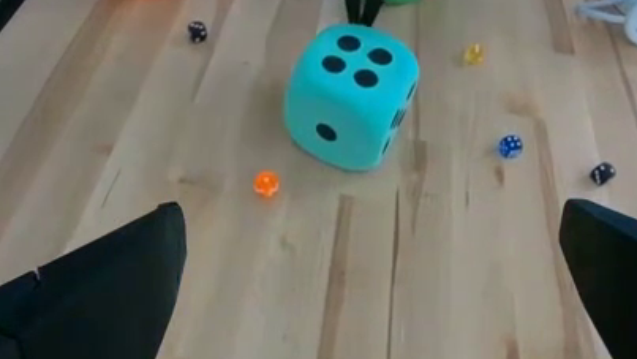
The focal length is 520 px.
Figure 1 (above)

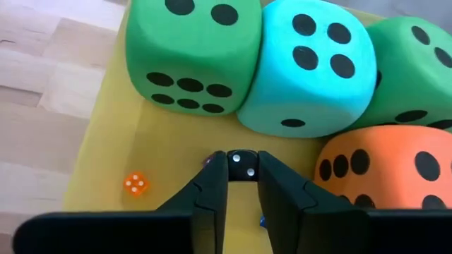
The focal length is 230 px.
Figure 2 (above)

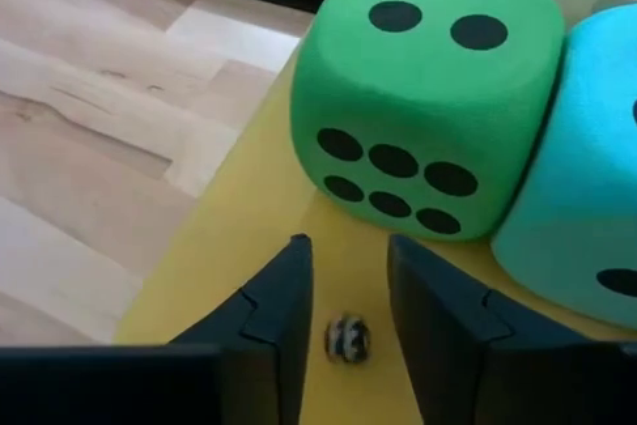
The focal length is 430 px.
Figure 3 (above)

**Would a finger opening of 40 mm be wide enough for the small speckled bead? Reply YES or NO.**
YES

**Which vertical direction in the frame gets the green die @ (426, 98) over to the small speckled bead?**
down

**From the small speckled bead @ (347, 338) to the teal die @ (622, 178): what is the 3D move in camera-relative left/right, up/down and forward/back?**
right: 65 mm / up: 60 mm / back: 57 mm

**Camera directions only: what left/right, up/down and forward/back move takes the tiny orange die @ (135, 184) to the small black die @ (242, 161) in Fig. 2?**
right: 71 mm / up: 26 mm / back: 62 mm

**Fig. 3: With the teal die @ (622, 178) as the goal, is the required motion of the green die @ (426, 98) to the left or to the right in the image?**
right

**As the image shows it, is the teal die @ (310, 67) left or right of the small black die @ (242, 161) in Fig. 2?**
right

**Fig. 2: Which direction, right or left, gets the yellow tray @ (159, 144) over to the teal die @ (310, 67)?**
right

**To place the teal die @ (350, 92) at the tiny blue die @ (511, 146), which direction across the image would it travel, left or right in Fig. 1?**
right

